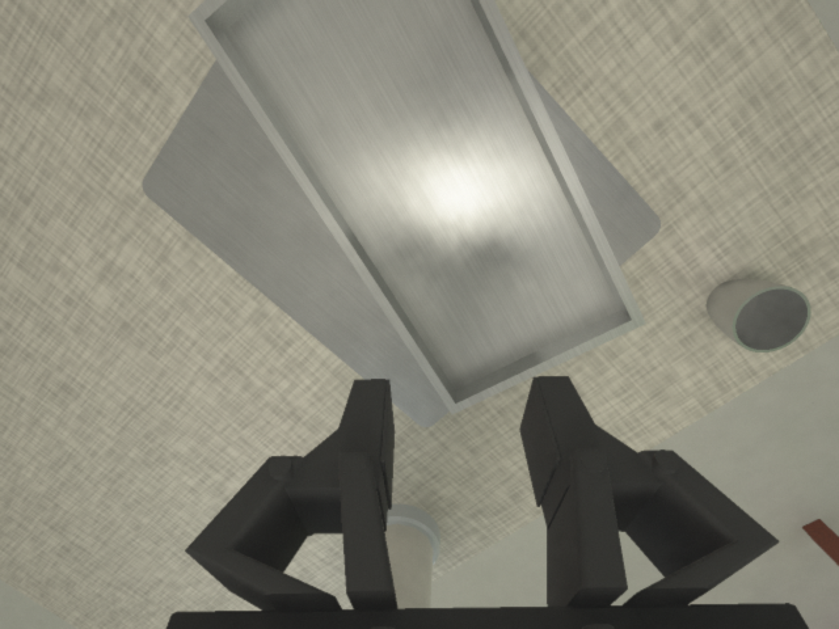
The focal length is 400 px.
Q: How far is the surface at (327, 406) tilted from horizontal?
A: 0 deg
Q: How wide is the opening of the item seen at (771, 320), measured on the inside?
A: 4.9cm
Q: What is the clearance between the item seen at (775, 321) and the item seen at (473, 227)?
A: 5.7cm
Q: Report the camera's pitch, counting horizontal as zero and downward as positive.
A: 70 deg
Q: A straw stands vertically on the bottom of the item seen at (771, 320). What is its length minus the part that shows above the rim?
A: 4.3cm
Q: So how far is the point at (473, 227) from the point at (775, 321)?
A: 25.6cm
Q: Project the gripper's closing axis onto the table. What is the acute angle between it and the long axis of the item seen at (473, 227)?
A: 59 deg
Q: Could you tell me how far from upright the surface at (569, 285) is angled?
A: 90 deg
